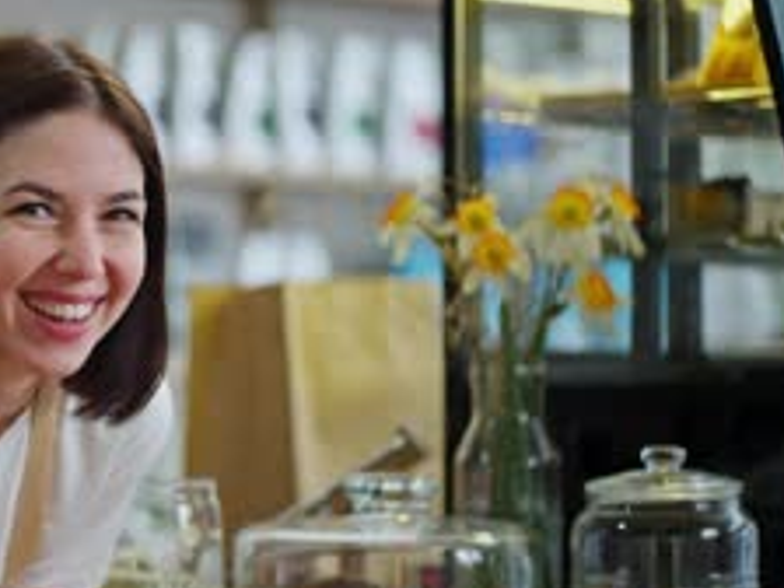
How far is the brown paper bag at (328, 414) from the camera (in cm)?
322.5
